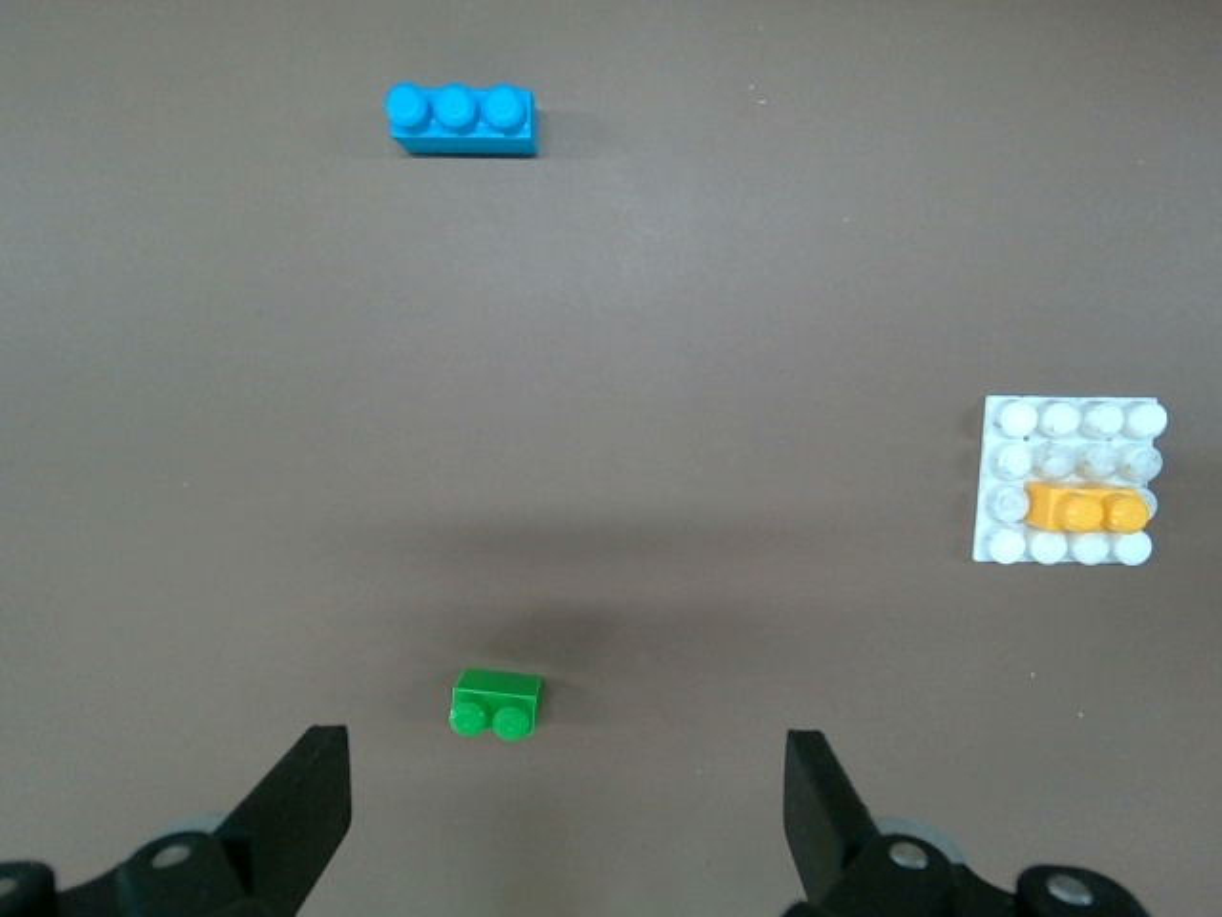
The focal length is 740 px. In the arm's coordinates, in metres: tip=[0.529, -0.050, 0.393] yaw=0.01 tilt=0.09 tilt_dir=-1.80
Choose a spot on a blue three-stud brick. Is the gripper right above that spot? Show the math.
Blue three-stud brick: at (455, 119)
Where the gripper would land: (614, 458)
Gap right in the image ≈ -0.097 m
Gap up in the image ≈ 0.231 m
Image right, in the arm's axes = (cos(yaw), sin(yaw)) = (cos(0.01), sin(0.01)) = (1.000, 0.010)
Image up, in the arm's axes = (-sin(yaw), cos(yaw)) = (-0.010, 1.000)
Move = gap right · image right + gap up · image up = -0.097 · (1.000, 0.010) + 0.231 · (-0.010, 1.000) = (-0.099, 0.230) m
Goal = tip + move = (0.529, -0.050) + (-0.099, 0.230) = (0.430, 0.180) m
Length of the move = √((-0.099)² + 0.230²) = 0.250 m
Lined up (within 0.02 m)? 0.250 ≥ 0.02, so no
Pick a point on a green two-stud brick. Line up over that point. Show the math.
Green two-stud brick: at (489, 698)
Where the gripper would land: (614, 458)
Gap right in the image ≈ -0.093 m
Gap up in the image ≈ -0.167 m
Image right, in the arm's axes = (cos(yaw), sin(yaw)) = (cos(0.01), sin(0.01)) = (1.000, 0.010)
Image up, in the arm's axes = (-sin(yaw), cos(yaw)) = (-0.010, 1.000)
Move = gap right · image right + gap up · image up = -0.093 · (1.000, 0.010) + (-0.167) · (-0.010, 1.000) = (-0.091, -0.168) m
Goal = tip + move = (0.529, -0.050) + (-0.091, -0.168) = (0.438, -0.218) m
Length of the move = √((-0.091)² + (-0.168)²) = 0.191 m
Already lined up (within 0.02 m)? 0.191 ≥ 0.02, so no
